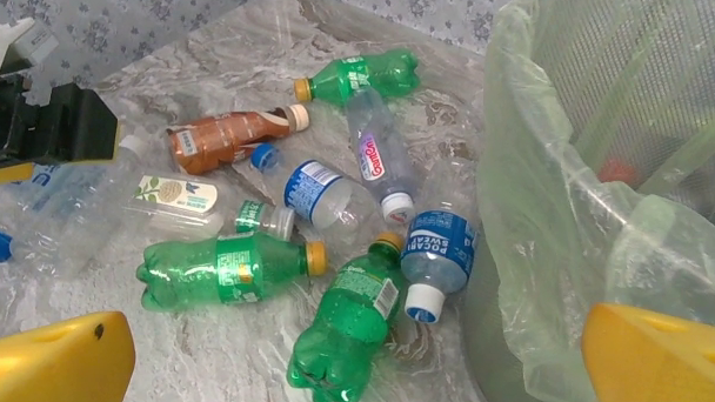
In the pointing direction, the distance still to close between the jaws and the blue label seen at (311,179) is 32.7 cm.
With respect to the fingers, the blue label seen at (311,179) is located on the left.
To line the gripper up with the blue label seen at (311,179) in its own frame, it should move 4.1 cm left and 13.9 cm down.
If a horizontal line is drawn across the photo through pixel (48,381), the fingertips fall above it.
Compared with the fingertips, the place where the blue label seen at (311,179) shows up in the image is higher.
